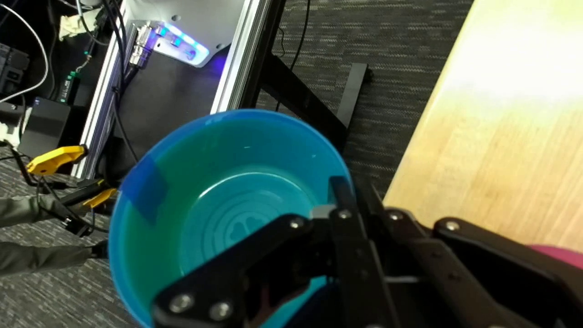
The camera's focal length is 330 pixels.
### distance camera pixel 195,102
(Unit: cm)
49.7

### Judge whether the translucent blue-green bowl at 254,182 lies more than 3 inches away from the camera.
Yes

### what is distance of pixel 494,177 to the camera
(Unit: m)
0.241

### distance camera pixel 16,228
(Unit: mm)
2072

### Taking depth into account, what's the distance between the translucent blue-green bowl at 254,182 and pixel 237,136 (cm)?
3.1

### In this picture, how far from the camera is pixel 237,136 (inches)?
7.8

